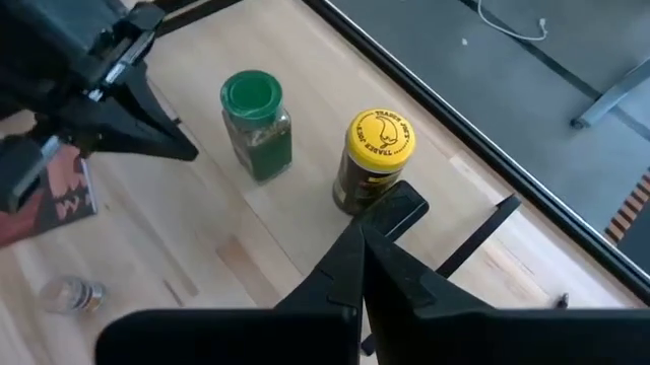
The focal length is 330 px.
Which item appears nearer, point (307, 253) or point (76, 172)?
point (307, 253)

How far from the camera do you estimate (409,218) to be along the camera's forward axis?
241 millimetres

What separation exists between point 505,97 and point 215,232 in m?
1.63

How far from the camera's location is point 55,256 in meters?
0.41

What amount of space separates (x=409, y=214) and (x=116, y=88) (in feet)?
0.77

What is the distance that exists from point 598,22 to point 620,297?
2.17 m

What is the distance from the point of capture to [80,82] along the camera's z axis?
21.0 centimetres

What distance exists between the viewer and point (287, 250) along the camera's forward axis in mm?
300

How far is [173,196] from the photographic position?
1.508 feet

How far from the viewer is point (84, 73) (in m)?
0.21

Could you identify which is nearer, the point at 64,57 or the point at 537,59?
the point at 64,57

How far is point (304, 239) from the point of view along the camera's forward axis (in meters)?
0.31

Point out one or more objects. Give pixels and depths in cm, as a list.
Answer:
- yellow-lidded jar [376, 161]: 22.5 cm

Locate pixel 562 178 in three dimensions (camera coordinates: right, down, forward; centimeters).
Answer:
(102.8, -2.3, 145.5)

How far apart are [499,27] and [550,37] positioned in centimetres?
30.2

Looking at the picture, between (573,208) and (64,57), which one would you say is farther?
(573,208)

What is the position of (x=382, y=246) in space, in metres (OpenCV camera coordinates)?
(0.013, 0.017, 0.087)

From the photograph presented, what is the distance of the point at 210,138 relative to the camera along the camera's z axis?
0.34 metres
